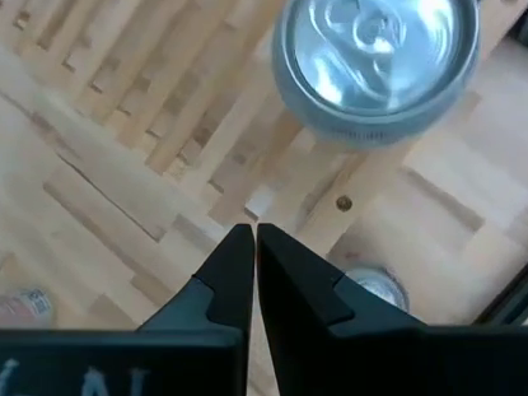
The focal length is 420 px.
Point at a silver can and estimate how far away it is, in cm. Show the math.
Position in the image: (374, 43)
Edge pixels: (274, 47), (477, 47)
Size in pixels = 477 - 274 = 203 px
Real size ≈ 5.9 cm
Distance = focal length · real size / size in pixels = 420 · 5.9 / 203 = 12.2 cm
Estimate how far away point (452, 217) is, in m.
0.37
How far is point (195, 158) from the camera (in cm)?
26.3
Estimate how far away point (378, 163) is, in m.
0.23
